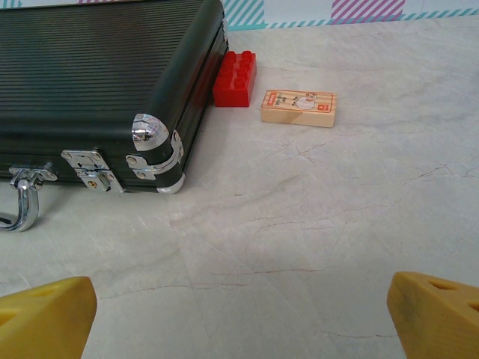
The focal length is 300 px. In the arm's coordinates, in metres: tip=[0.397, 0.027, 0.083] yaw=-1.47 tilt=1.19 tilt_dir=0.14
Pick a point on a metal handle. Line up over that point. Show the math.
Metal handle: pixel (27, 181)
Where the gripper would land: (253, 346)
Error right in the image ≈ -0.147 m
Error up in the image ≈ 0.095 m
Image right, in the arm's axes = (cos(yaw), sin(yaw)) = (cos(-1.47), sin(-1.47)) = (0.101, -0.995)
Image up, in the arm's axes = (-sin(yaw), cos(yaw)) = (0.995, 0.101)
Move = error right * image right + error up * image up = -0.147 * (0.101, -0.995) + 0.095 * (0.995, 0.101) = (0.080, 0.156) m
New position = tip + move = (0.397, 0.027) + (0.080, 0.156) = (0.477, 0.183) m
Distance to move = sqrt(0.080^2 + 0.156^2) = 0.175 m
Lined up before moving (within 0.02 m)? 0.175 >= 0.02, so no
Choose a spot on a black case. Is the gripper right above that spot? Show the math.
Black case: pixel (107, 82)
Where the gripper would land: (253, 346)
Error right in the image ≈ -0.090 m
Error up in the image ≈ 0.147 m
Image right, in the arm's axes = (cos(yaw), sin(yaw)) = (cos(-1.47), sin(-1.47)) = (0.101, -0.995)
Image up, in the arm's axes = (-sin(yaw), cos(yaw)) = (0.995, 0.101)
Move = error right * image right + error up * image up = -0.090 * (0.101, -0.995) + 0.147 * (0.995, 0.101) = (0.137, 0.104) m
New position = tip + move = (0.397, 0.027) + (0.137, 0.104) = (0.534, 0.131) m
Distance to move = sqrt(0.137^2 + 0.104^2) = 0.172 m
Lined up (within 0.02 m)? 0.172 >= 0.02, so no
